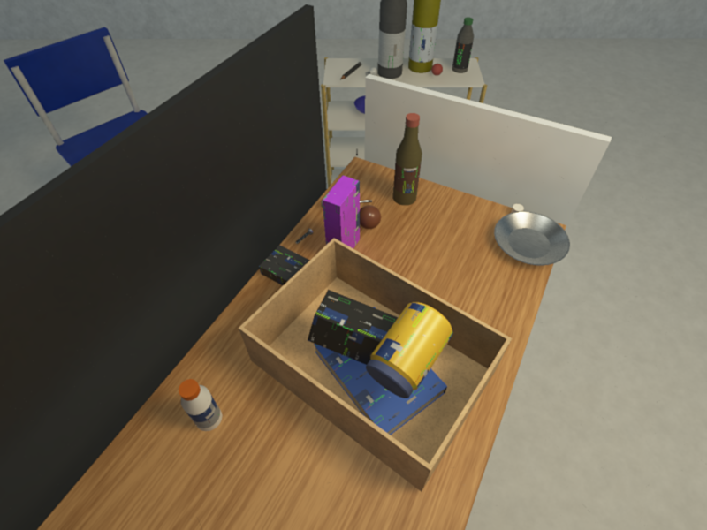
1. Need the farther of the spot at (506, 243) and the jar at (409, 349) from the camera.
My answer is the spot at (506, 243).
2. what is distance between the jar at (409, 349) and the bottle at (200, 405)
[inches]
The distance is about 13.4 inches.
3. Tell me how far into the scene the bottle at (200, 405) sits, measured from the camera. [inches]
Around 28.2 inches.
4. The box at (282, 265): less than 80 inches from camera?
Yes.
